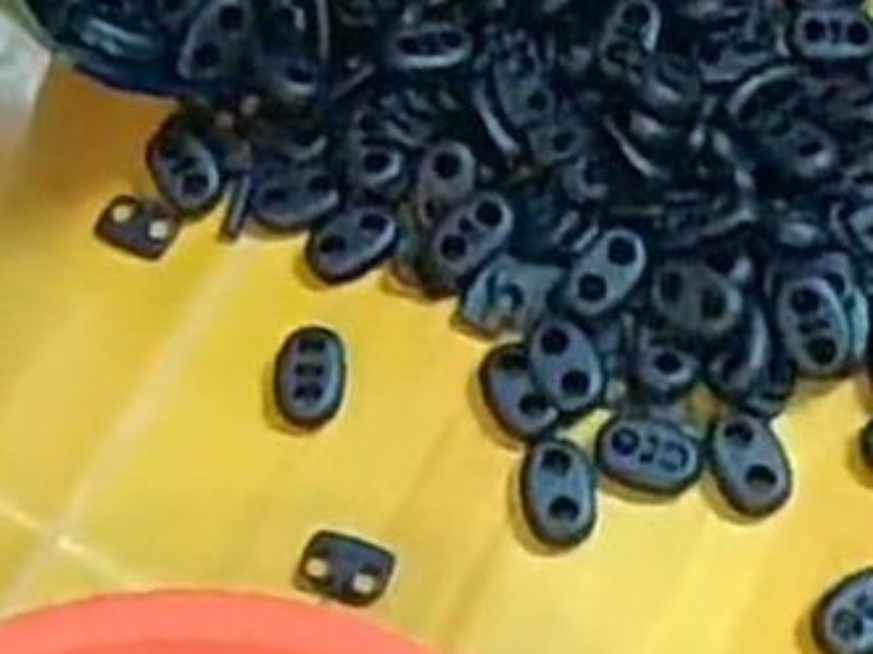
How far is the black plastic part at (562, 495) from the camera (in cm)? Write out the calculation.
Edge pixels: (557, 437), (557, 551)
Physical size ≈ 2.3 cm
Apparent size = 551 - 437 = 114 px
Focal length ≈ 1760 px
Distance from the camera = focal length · physical size / apparent size = 1760 · 2.3 / 114 = 35.5 cm
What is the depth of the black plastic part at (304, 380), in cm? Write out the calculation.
Edge pixels: (308, 325), (308, 434)
Physical size ≈ 2.3 cm
Apparent size = 434 - 325 = 109 px
Distance from the camera = focal length · physical size / apparent size = 1760 · 2.3 / 109 = 37.1 cm
